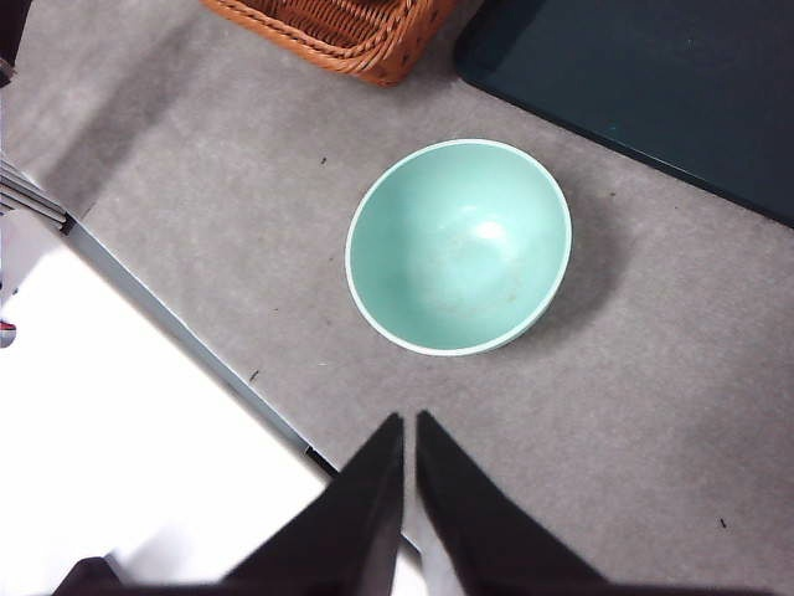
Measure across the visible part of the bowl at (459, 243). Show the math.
True size ~ 11.7 cm
Edge pixels: (345, 247), (571, 247)
Apparent size = 571 - 345 = 226 px
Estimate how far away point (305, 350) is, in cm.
36.1
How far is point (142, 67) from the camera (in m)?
0.497
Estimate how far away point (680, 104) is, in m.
0.327
